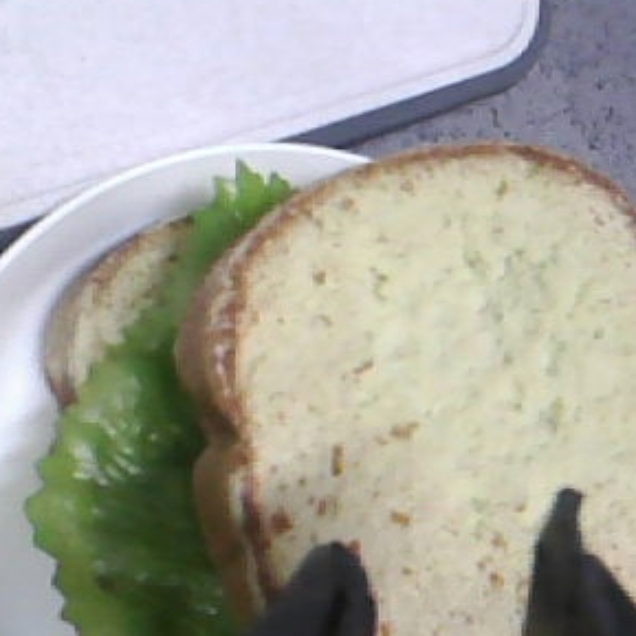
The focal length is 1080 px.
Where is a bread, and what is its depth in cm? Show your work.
Position in the image: (108, 295)
Opposite edges: (46, 373), (168, 223)
Size in pixels = √((168 - 46)² + (373 - 223)²) = 193 px
Real size ≈ 3.8 cm
Distance = focal length × real size / size in pixels = 1080 × 3.8 / 193 = 21.3 cm
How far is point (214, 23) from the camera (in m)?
0.257
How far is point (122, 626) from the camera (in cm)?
18.7
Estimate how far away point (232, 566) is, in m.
0.174
